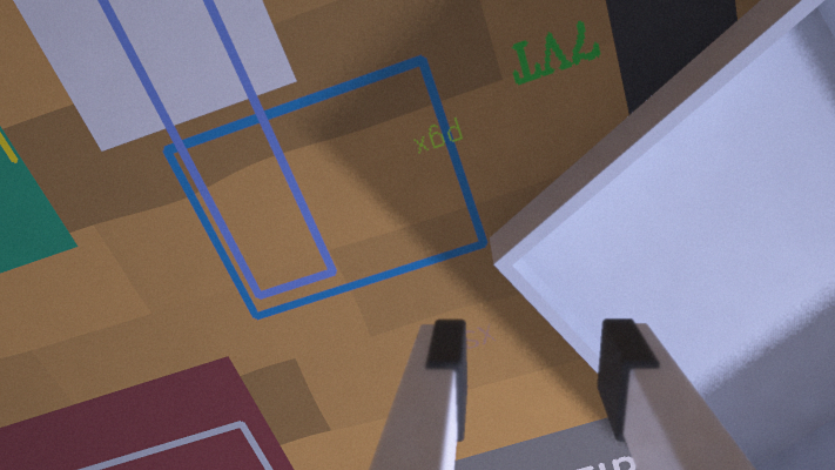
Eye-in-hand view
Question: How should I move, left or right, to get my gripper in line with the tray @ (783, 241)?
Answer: Right

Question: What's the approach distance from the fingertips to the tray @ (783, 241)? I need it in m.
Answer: 0.074m

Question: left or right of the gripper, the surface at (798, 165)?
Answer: Right

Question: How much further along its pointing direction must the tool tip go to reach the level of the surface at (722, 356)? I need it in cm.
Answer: 7.4cm

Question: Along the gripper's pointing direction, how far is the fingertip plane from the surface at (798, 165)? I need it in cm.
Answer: 7.4cm

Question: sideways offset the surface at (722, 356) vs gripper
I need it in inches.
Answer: Right 3.2in

